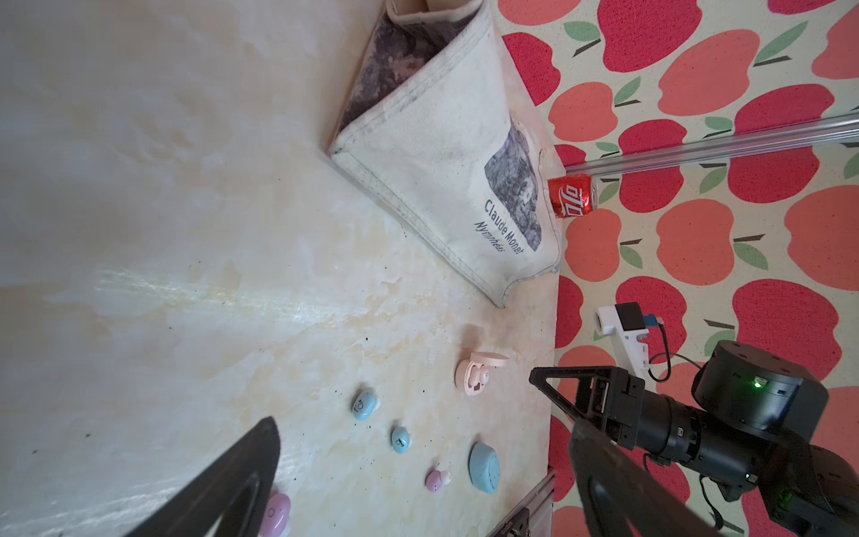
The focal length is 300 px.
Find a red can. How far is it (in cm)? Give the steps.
Pixel: (571, 189)
Edge pixels: (571, 176), (577, 216)
Apparent size = √((577 - 571)² + (216 - 176)²) = 40 px
True size ≈ 6.2 cm
Distance from the camera = focal length × true size / apparent size = 300 × 6.2 / 40 = 46.5 cm
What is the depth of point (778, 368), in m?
0.256
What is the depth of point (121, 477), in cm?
14.0
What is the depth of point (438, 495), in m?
0.342
